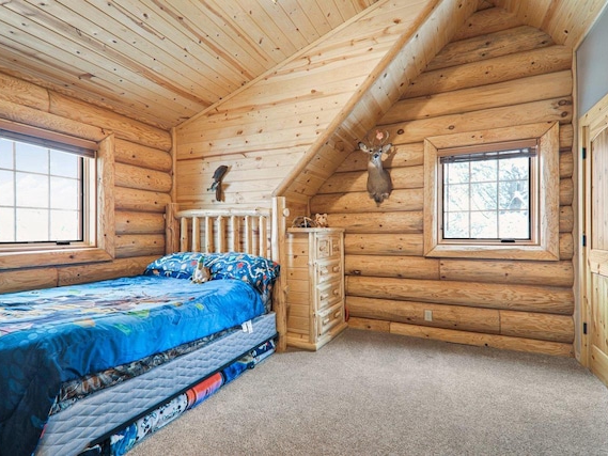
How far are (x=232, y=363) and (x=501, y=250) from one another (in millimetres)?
2593

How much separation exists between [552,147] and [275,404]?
309cm

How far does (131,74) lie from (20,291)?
191 cm

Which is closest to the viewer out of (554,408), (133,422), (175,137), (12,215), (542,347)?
(133,422)

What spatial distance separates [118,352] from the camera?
1661 mm

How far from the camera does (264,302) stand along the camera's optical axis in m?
3.05

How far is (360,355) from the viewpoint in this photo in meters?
3.03

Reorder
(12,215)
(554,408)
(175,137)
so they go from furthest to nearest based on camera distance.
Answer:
(175,137), (12,215), (554,408)

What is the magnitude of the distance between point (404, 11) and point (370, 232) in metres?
2.07

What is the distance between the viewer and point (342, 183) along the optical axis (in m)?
3.94

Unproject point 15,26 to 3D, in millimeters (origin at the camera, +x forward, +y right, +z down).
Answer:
(2087, -1804, -1262)

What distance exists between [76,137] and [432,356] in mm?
3638

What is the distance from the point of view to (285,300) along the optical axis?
10.7ft

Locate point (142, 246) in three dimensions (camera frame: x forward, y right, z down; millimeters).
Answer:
(3498, -1673, 188)

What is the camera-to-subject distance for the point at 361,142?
3720 millimetres

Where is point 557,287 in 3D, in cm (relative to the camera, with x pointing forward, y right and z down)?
(311, 224, 53)

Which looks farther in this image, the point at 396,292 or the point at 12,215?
the point at 396,292

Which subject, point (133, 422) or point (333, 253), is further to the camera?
point (333, 253)

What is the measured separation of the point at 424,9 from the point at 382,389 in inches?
109

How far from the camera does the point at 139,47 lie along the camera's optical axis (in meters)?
2.54

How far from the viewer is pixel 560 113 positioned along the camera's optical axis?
305cm

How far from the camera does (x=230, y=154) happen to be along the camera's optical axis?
3502 millimetres

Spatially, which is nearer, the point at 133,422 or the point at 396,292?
the point at 133,422
